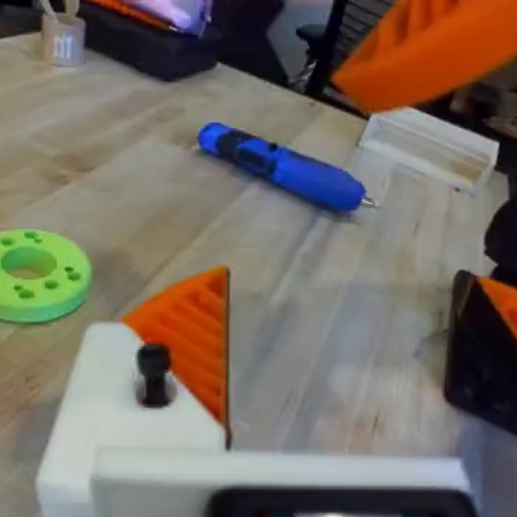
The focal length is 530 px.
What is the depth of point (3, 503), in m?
0.269
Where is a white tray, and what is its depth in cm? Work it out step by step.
Pixel: (430, 146)
Edge pixels: (368, 122), (490, 171)
Span in the image = √((490 − 368)² + (171 − 122)²) = 131 px
Real span ≈ 18.6 cm
Depth = focal length × real span / span in the image = 530 × 18.6 / 131 = 75.3 cm
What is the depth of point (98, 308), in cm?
39.4
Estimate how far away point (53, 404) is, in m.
0.321
